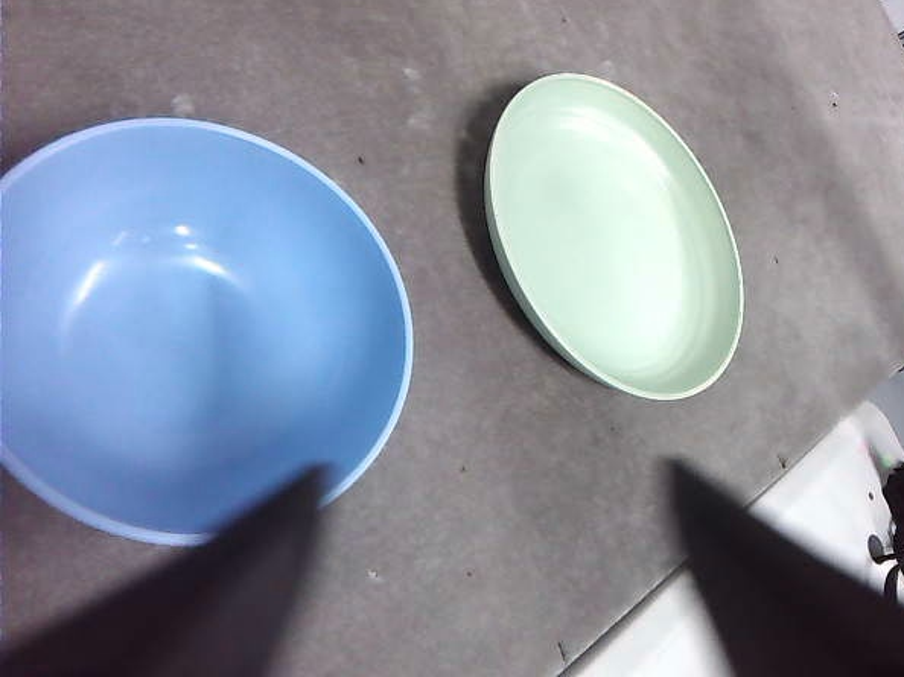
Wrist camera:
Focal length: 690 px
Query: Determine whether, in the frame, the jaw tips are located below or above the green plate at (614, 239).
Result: Below.
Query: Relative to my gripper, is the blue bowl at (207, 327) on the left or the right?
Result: Left.
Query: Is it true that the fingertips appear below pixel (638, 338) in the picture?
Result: Yes.
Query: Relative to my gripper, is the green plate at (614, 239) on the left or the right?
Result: Right.
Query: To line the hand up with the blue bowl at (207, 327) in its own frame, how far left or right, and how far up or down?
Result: Left: 11.2cm / down: 2.7cm.
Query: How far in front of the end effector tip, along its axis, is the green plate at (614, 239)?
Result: About 30.0cm.
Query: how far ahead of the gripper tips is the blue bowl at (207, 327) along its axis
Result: About 14.1cm.
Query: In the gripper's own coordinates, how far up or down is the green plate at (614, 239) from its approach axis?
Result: Down: 3.3cm.
